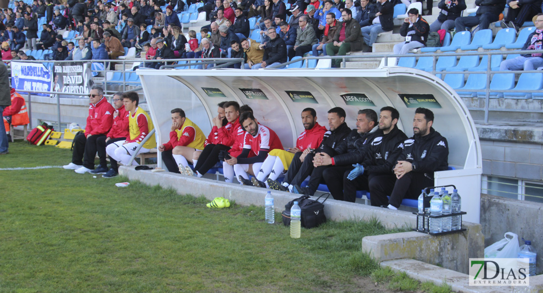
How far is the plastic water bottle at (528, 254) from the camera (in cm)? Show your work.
Opposite edges: (530, 241), (529, 275)
Real size ≈ 34.1 cm
Size in the image = √((530 - 529)² + (275 - 241)²) = 34 px
Focal length ≈ 520 px
Depth = focal length × real size / size in the image = 520 × 34.1 / 34 = 521.5 cm
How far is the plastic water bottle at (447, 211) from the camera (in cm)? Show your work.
Opposite edges: (446, 190), (446, 231)
Real size ≈ 37.3 cm
Size in the image = 231 - 190 = 41 px
Depth = focal length × real size / size in the image = 520 × 37.3 / 41 = 473.1 cm
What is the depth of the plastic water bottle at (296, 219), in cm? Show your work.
Opposite edges: (295, 200), (295, 238)
Real size ≈ 38.7 cm
Size in the image = 238 - 200 = 38 px
Depth = focal length × real size / size in the image = 520 × 38.7 / 38 = 529.6 cm
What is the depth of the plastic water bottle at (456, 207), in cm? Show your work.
Opposite edges: (456, 189), (456, 230)
Real size ≈ 37.7 cm
Size in the image = 230 - 189 = 41 px
Depth = focal length × real size / size in the image = 520 × 37.7 / 41 = 478.1 cm
